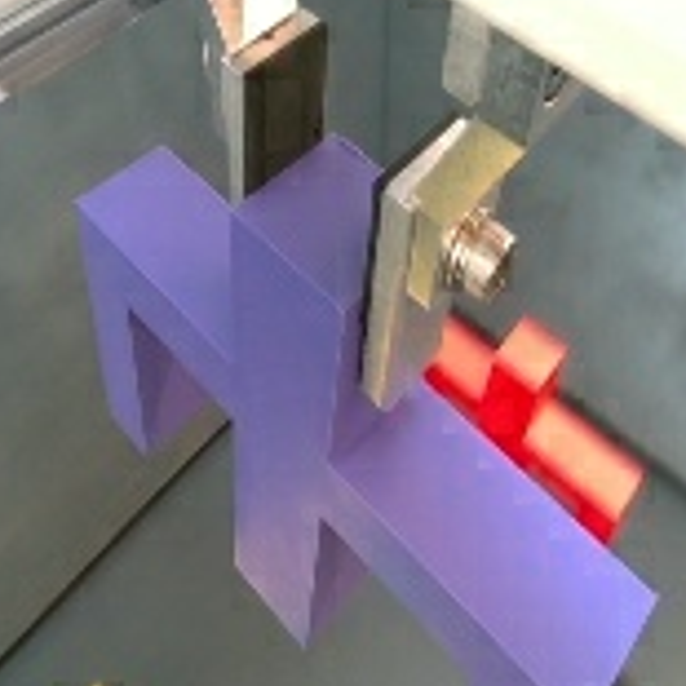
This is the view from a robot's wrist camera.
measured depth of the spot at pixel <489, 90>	11.1 centimetres
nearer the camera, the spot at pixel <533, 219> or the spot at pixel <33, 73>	the spot at pixel <533, 219>
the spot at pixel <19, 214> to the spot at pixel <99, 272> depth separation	20.9 centimetres
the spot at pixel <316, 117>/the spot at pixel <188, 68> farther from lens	the spot at pixel <188, 68>
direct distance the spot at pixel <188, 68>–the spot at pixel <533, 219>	27.1 centimetres
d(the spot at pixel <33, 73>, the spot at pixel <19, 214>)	50.0 centimetres
